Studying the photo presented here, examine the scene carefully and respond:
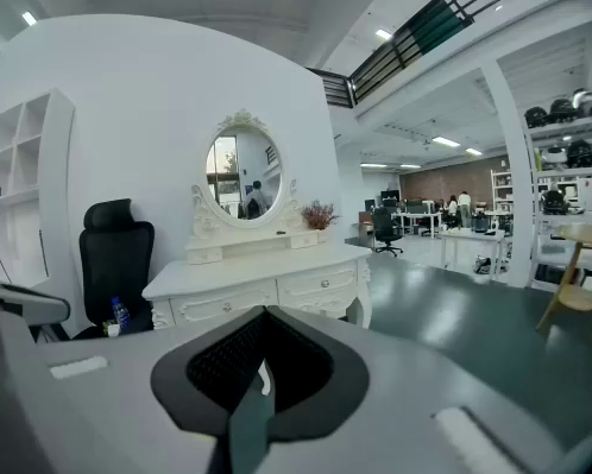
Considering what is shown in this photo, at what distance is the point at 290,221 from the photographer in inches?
43.97

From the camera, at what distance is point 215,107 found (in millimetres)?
841

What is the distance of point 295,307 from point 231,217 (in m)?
0.586

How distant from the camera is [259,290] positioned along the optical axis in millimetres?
669

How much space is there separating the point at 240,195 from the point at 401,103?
9.813 feet

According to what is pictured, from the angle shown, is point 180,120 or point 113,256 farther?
point 180,120

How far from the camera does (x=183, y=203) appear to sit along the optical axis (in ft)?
2.811

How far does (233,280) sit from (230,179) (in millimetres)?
628

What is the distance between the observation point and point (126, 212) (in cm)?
69.0

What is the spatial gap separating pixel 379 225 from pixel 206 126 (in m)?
4.403

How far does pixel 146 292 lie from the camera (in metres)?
0.483

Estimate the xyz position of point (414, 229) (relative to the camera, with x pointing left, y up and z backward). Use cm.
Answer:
(-396.4, 17.6, -558.2)

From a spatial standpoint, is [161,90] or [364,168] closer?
[161,90]

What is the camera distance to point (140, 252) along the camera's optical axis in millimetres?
733

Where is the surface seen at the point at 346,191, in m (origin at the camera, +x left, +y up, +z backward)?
(-1.396, 1.213, -4.776)

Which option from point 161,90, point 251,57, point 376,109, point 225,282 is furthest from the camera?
point 376,109

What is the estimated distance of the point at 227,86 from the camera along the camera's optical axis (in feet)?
2.787
